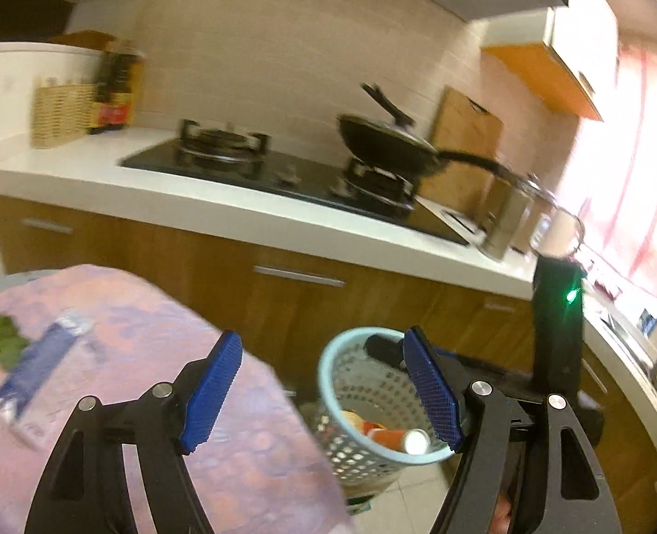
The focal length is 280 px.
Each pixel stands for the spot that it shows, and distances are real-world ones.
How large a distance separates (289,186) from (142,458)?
475 mm

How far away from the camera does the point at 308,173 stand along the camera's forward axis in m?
0.641

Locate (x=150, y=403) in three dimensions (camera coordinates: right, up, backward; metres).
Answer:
(-0.053, -0.041, -0.065)

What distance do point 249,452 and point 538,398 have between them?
226 mm

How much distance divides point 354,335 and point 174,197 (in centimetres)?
36.1

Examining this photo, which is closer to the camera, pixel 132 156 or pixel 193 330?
pixel 193 330

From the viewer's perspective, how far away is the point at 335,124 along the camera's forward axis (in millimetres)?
858

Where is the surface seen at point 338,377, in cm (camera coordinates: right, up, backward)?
(1.9, -21.3, -51.6)

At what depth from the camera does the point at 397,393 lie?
1.785 ft

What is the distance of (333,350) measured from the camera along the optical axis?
1.410 feet

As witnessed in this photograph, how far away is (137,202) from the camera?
0.326m

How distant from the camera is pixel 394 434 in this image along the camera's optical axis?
17.14 inches

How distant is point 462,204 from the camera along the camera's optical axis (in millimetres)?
1028

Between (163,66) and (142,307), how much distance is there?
84.2 cm

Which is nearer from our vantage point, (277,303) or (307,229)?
(307,229)

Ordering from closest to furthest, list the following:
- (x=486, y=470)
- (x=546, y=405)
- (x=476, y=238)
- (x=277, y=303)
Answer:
(x=486, y=470), (x=546, y=405), (x=277, y=303), (x=476, y=238)

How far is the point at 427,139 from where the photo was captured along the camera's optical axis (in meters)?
0.928

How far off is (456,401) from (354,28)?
102.2 centimetres

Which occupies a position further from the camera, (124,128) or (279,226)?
(124,128)

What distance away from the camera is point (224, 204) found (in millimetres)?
357

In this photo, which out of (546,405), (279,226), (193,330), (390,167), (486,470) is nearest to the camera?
(486,470)

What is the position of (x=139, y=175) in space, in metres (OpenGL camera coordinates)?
(-0.296, 0.143, -0.352)

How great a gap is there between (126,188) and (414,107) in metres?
0.928
